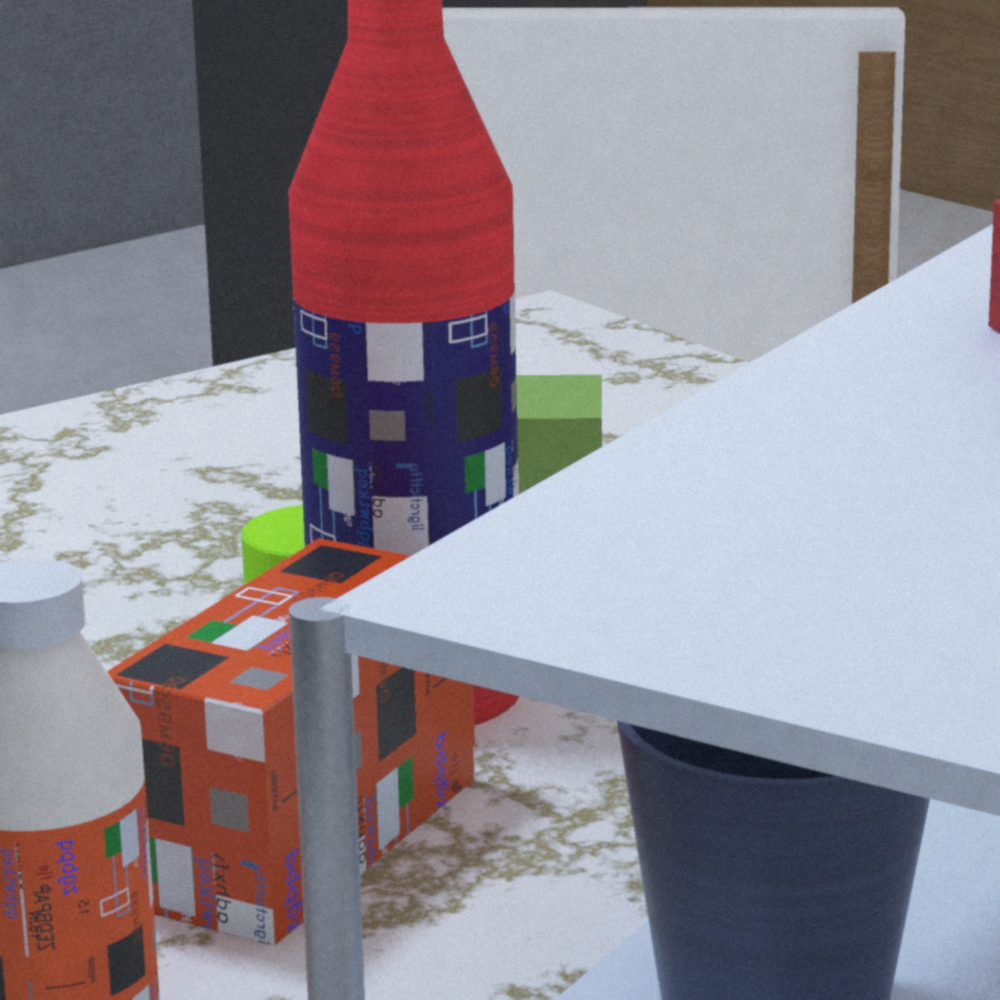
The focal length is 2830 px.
**Question:** Is the point at 95,66 less than 80 in from the camera?
**Answer:** no

**Question:** Is the box at 246,748 less than 20 in from the camera?
**Answer:** no

**Question:** Is the cup at 768,872 less than 70 in from the camera?
**Answer:** yes

**Question:** Is the point at 992,265 less than 80 in from the camera?
**Answer:** yes

**Question:** Is the point at 406,883 less than 50 in from the camera?
**Answer:** yes

**Question:** Is the point at 532,678 less than 50 in from the camera?
**Answer:** yes

**Question:** How far off is the point at 411,172 from whoever took this picture, in inches? Tell me briefly.
**Answer:** Estimated at 36.3 in.

**Question:** Is the point at 428,501 less than 50 in away from where the picture was taken?
**Answer:** yes

